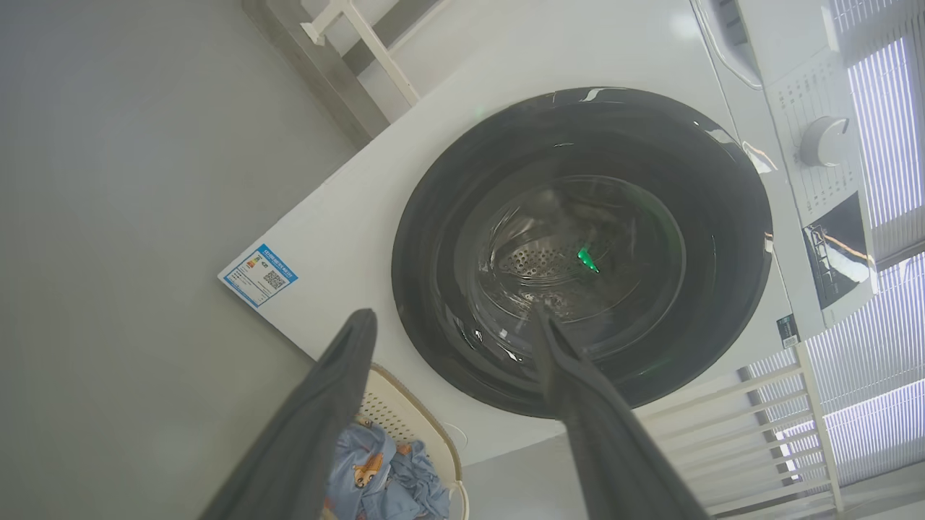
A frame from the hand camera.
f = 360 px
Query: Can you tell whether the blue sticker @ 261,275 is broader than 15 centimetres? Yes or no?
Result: No
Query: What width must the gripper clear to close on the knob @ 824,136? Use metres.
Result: 0.044 metres
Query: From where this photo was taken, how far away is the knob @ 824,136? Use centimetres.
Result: 35.3 centimetres
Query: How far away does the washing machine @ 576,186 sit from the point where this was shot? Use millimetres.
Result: 421 millimetres
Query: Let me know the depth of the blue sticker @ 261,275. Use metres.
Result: 0.504 metres
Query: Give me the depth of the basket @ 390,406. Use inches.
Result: 22.5 inches
